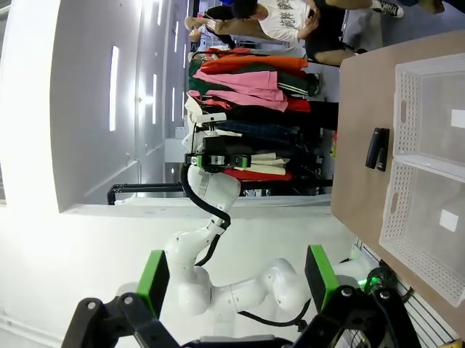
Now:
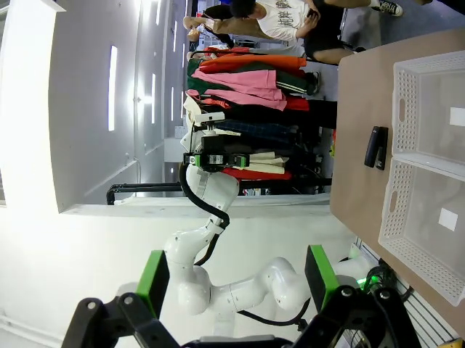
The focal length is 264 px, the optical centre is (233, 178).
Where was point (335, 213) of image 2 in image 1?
[335, 214]
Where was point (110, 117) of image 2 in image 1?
[111, 117]
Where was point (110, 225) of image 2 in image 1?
[110, 225]
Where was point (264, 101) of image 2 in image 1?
[265, 102]
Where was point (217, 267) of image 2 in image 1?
[218, 268]
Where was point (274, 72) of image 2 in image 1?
[275, 73]
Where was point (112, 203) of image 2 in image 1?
[112, 203]
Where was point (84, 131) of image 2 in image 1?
[85, 131]
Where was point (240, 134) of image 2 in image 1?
[242, 135]
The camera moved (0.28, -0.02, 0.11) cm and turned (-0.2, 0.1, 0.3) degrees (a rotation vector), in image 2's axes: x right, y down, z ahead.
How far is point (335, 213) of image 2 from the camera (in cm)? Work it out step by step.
Same point in image 1: (335, 214)
Lens distortion: too large to triangulate
Depth ≈ 95.4 cm
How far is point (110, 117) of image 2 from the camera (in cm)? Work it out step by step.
Same point in image 1: (111, 117)
Lens distortion: too large to triangulate
Depth ≈ 267.7 cm
